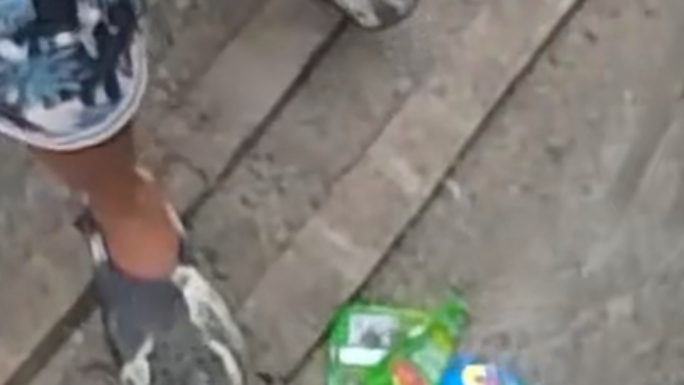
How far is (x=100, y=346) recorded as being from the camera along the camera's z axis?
4.246 feet

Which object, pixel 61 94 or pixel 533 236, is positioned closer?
pixel 61 94

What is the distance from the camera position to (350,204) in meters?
1.336

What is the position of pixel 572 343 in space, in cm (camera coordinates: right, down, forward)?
(22.7, 14.9, 134.4)

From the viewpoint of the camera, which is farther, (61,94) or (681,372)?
(681,372)

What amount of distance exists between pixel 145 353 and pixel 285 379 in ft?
0.453

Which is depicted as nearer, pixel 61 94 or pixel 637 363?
pixel 61 94

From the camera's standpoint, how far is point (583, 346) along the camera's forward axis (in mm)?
1343

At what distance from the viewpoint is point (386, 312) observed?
51.97 inches

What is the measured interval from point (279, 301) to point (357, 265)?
0.285 ft

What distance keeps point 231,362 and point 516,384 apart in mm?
291

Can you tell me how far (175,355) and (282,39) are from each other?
1.255ft

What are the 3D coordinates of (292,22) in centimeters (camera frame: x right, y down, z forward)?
(-5.3, -18.3, 142.9)

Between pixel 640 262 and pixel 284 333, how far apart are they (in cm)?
38.1

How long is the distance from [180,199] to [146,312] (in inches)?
6.42

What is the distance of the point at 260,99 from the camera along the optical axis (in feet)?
4.570

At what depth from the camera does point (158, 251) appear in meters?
1.220

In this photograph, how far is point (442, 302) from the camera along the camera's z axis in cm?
134.1

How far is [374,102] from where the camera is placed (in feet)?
4.728

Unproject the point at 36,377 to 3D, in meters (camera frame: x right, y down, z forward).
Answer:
(-0.293, 0.178, 1.274)

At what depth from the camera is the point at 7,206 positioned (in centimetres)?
135.7
